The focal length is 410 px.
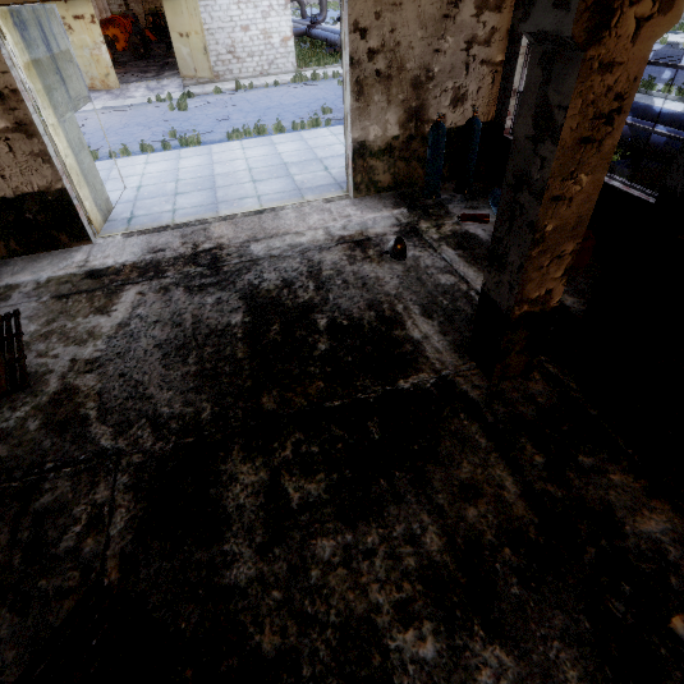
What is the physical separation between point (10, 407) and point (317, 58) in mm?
27130

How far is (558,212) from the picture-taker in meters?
3.53

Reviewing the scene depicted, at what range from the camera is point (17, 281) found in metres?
7.08

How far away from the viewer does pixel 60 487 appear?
4131 mm

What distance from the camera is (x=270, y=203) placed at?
9263 millimetres

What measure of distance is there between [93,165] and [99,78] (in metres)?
16.6

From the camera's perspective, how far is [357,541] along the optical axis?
370cm

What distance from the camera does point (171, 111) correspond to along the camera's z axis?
654 inches

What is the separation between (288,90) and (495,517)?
20.7 meters

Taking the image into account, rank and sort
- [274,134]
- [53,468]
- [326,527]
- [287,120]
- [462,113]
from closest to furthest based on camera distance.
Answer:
[326,527] → [53,468] → [462,113] → [274,134] → [287,120]

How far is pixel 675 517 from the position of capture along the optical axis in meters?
3.79

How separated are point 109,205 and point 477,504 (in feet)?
31.4

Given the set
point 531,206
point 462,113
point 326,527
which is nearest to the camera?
point 531,206

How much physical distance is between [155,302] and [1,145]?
3.92 m

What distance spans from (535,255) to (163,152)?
12.9 meters

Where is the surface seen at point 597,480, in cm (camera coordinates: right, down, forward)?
(238, 127, 406)

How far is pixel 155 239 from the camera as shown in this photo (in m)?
8.02

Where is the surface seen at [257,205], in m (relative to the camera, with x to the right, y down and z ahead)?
(-1.98, -3.20, 9.24)

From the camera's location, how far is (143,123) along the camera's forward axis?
15738mm

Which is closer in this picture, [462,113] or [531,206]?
[531,206]

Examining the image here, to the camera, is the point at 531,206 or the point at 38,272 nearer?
the point at 531,206

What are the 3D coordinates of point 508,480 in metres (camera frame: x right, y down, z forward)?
(1.57, 1.30, 4.07)

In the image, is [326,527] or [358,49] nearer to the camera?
[326,527]
